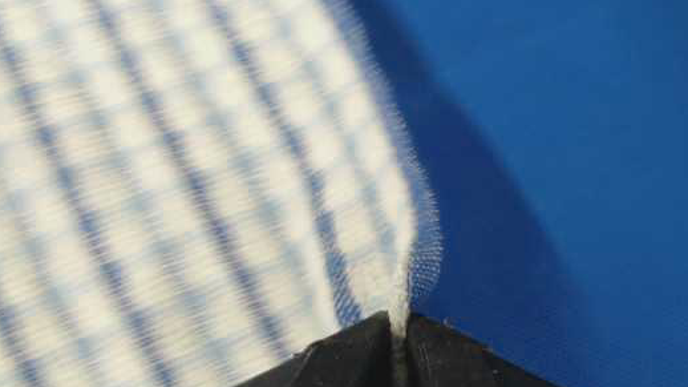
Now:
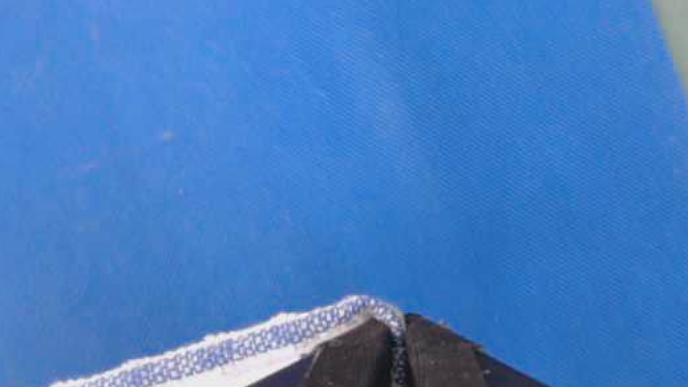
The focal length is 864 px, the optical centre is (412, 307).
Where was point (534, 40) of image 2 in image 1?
out of view
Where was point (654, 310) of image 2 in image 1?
out of view
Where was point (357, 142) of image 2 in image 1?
out of view
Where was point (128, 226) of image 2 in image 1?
out of view
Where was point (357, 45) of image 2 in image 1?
out of view
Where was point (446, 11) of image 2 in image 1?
out of view
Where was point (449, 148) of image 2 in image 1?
out of view
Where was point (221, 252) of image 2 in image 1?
out of view
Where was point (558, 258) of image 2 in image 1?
out of view
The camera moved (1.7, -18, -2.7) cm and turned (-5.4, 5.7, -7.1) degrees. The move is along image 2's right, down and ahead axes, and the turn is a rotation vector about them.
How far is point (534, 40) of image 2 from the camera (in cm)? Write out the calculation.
Same point in image 1: out of view, so can't triangulate
Depth by eye ~ 29.1 cm
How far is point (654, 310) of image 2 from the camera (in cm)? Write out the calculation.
Same point in image 1: out of view, so can't triangulate
Depth by eye ~ 27.7 cm
